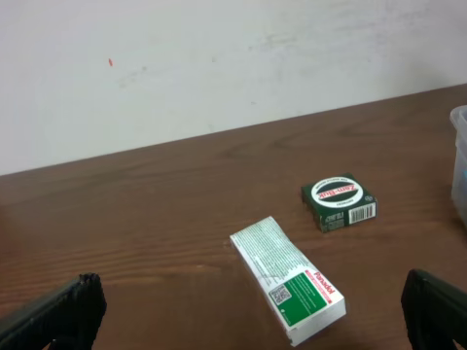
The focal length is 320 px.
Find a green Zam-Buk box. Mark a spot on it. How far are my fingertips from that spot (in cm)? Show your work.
Where the fingertips would meet: at (242, 287), depth ≈ 9.5 cm
Green Zam-Buk box: at (341, 203), depth ≈ 33.5 cm
Ahead = object depth - fingertip depth = 33.5 - 9.5 = 24.0 cm
Right of the fingertips ≈ 10.3 cm
Down from the fingertips ≈ -0.4 cm
Distance = sqrt(ahead^2 + right^2 + down^2) = sqrt(24.0^2 + 10.3^2 + (-0.4)^2) = 26.1 cm
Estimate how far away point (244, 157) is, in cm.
51.2
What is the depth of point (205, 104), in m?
0.588
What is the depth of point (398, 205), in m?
0.351
